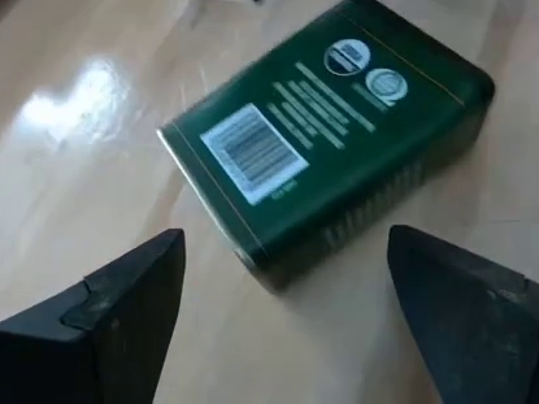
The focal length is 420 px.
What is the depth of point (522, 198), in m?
0.12
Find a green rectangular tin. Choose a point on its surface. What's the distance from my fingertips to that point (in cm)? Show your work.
Where the fingertips would meet: pixel (282, 247), depth ≈ 11.0 cm
Green rectangular tin: pixel (351, 112), depth ≈ 11.0 cm
Forward = object depth - fingertip depth = 11.0 - 11.0 = 0.0 cm
Right of the fingertips ≈ 1.8 cm
Down from the fingertips ≈ -3.5 cm
Total distance = √(forward² + right² + down²) = √(0.0² + 1.8² + (-3.5)²) = 3.9 cm
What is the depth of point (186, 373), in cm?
12.9
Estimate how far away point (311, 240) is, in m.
0.10
